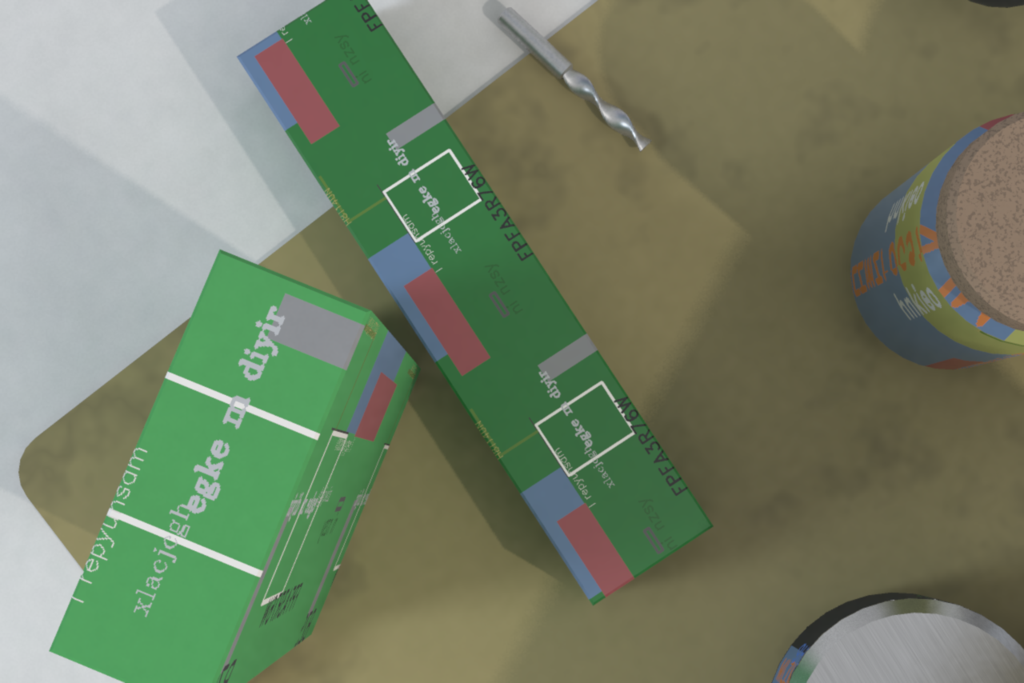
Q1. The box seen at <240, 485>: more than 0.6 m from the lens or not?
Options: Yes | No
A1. No

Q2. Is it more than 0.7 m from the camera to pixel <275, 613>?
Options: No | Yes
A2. No

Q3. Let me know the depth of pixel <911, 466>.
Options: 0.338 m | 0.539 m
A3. 0.539 m

